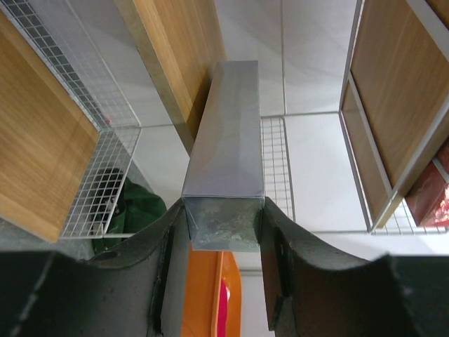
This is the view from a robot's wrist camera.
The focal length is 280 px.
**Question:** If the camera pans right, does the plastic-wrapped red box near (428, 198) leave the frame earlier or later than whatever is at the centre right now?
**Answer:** later

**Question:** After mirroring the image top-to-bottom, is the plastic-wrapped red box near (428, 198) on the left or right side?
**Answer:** right

